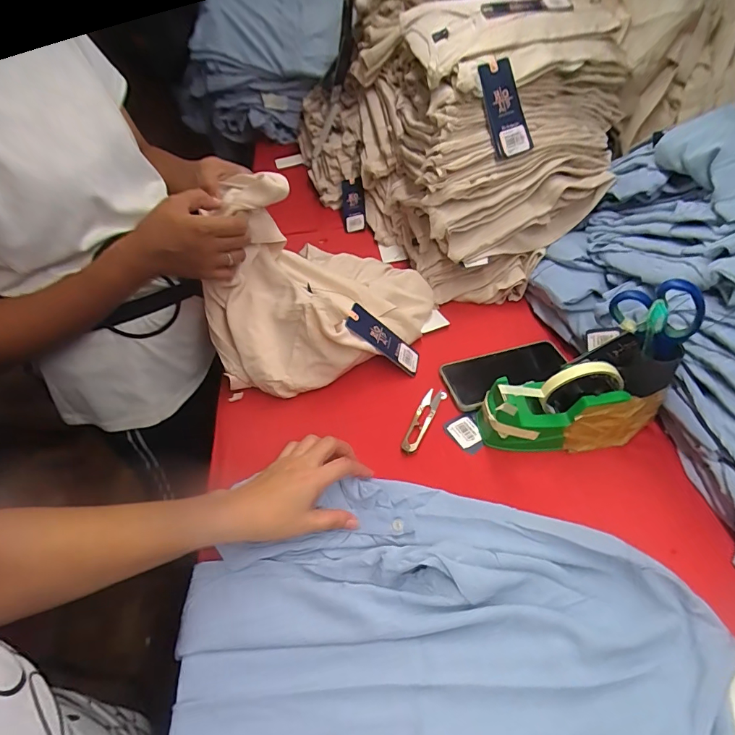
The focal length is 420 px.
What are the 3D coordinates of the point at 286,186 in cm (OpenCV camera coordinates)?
(-9.2, -20.6, 47.7)

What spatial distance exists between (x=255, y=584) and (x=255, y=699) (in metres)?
0.084

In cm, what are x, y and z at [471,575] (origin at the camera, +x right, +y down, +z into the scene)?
(9.1, 18.3, 37.0)

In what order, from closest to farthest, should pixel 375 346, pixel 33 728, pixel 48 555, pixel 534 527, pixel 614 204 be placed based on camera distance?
pixel 33 728 < pixel 48 555 < pixel 534 527 < pixel 375 346 < pixel 614 204

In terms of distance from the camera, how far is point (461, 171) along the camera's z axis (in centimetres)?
57.1

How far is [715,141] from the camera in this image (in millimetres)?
441

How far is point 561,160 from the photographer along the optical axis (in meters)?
0.578

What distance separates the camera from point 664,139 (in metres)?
0.505

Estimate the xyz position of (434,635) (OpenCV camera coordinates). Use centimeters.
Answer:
(5.6, 22.5, 35.2)

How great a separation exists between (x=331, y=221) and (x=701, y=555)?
737 millimetres

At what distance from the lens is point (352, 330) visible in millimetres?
513

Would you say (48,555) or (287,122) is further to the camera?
(287,122)

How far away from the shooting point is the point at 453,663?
340mm

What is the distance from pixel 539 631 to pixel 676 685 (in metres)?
0.101

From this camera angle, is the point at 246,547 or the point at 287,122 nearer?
the point at 246,547

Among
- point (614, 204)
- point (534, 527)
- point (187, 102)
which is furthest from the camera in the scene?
point (187, 102)

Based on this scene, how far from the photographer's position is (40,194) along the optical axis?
416 millimetres

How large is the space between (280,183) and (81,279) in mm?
233

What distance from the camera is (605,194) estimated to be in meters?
0.580

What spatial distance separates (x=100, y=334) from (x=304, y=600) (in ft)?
1.332

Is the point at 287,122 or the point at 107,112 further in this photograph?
the point at 287,122

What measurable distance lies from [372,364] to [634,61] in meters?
0.588

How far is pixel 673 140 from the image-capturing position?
492mm
